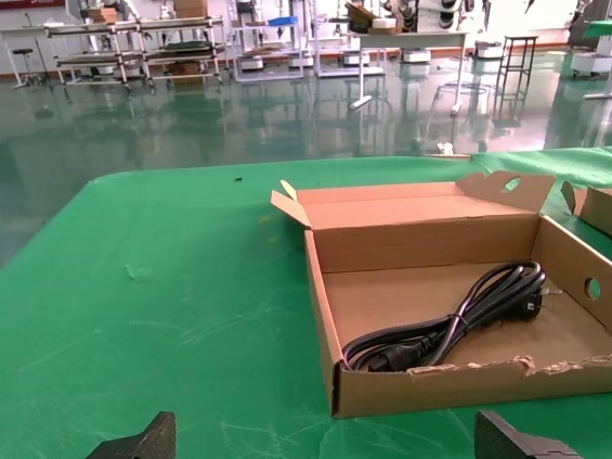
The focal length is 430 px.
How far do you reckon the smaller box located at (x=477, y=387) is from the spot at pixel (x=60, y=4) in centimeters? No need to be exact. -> 580
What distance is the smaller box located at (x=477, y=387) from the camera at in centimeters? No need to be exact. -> 28
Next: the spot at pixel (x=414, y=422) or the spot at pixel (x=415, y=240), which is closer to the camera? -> spot at pixel (x=414, y=422)
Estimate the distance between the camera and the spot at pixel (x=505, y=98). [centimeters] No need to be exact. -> 380
